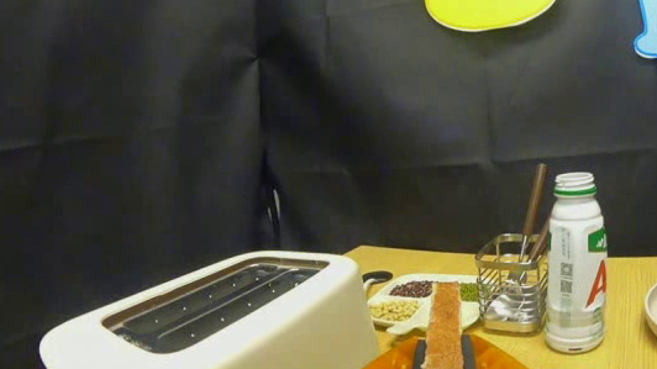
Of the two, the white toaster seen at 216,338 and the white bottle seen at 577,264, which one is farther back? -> the white bottle
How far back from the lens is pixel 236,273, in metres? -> 0.300 metres
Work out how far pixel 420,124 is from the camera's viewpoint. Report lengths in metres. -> 0.720 metres
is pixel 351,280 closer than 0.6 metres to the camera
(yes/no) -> yes
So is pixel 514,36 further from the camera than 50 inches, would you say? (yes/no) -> no
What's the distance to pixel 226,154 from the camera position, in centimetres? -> 89.9 centimetres
